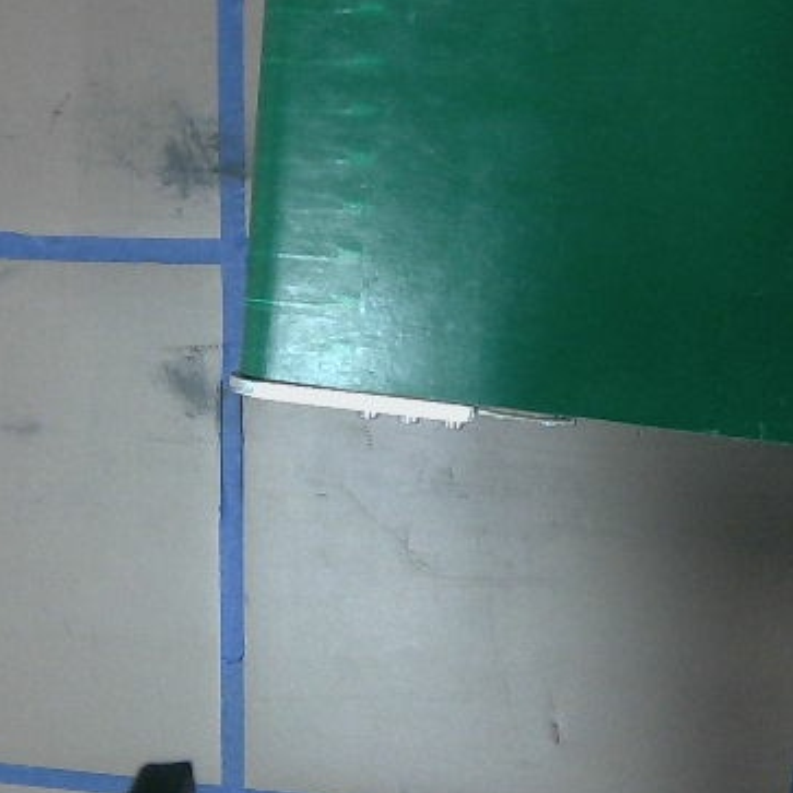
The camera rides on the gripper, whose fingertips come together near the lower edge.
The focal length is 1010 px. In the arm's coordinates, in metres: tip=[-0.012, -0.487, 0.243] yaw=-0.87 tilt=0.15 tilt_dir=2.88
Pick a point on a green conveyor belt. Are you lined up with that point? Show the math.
Green conveyor belt: pixel (599, 169)
Spot straight below the gripper: (524, 447)
Gap right in the image ≈ 0.023 m
Gap up in the image ≈ 0.103 m
Image right, in the arm's axes = (cos(yaw), sin(yaw)) = (cos(-0.87), sin(-0.87)) = (0.645, -0.764)
Image up, in the arm's axes = (-sin(yaw), cos(yaw)) = (0.764, 0.645)
Move = gap right × image right + gap up × image up = 0.023 × (0.645, -0.764) + 0.103 × (0.764, 0.645) = (0.094, 0.049) m
New position = tip + move = (-0.012, -0.487) + (0.094, 0.049) = (0.082, -0.438) m
Length of the move = √(0.094² + 0.049²) = 0.106 m
Lined up (within 0.02 m)? 0.106 ≥ 0.02, so no
